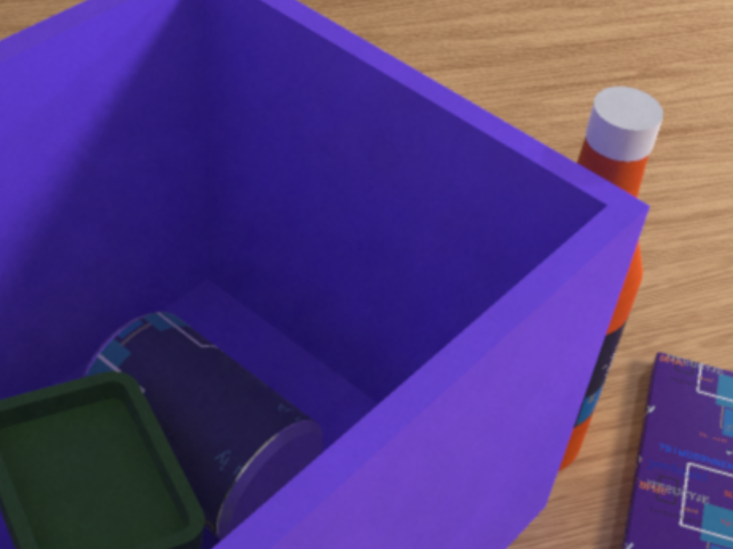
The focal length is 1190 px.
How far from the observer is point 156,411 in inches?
22.76

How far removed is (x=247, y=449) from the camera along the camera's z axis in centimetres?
55.9

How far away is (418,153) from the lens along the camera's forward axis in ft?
1.782

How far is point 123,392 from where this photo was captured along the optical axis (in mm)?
573

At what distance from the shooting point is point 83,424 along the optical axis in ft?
1.854

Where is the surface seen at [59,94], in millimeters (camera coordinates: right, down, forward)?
(-140, -82, 550)

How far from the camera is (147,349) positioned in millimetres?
594

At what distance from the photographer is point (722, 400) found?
0.689 metres

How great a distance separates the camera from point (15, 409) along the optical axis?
21.69 inches

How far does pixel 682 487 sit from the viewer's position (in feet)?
2.109

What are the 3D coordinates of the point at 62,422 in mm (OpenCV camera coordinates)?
(-143, 70, 564)
